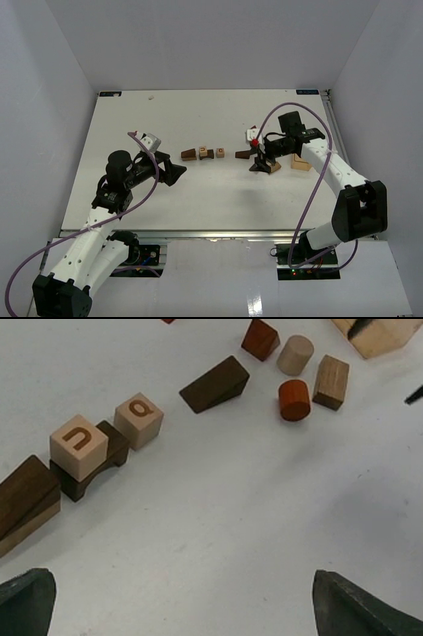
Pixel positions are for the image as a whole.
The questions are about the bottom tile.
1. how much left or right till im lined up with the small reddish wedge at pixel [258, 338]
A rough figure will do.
Just about 6 cm right.
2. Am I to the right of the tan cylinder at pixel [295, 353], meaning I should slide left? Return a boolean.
False
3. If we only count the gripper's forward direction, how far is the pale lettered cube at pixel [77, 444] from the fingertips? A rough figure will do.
Something like 18 cm.
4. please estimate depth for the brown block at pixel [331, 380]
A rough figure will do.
50 cm.
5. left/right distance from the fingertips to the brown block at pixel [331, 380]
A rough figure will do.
Around 14 cm right.
